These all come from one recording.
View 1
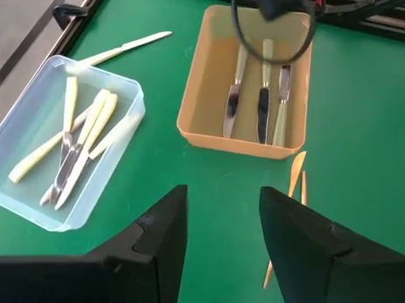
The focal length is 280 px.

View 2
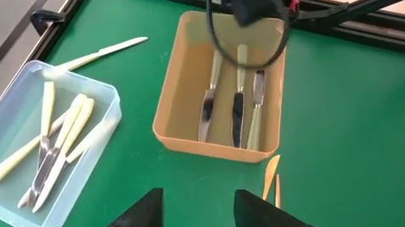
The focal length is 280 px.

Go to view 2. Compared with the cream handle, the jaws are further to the right in the image.
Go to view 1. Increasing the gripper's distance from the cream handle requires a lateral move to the right.
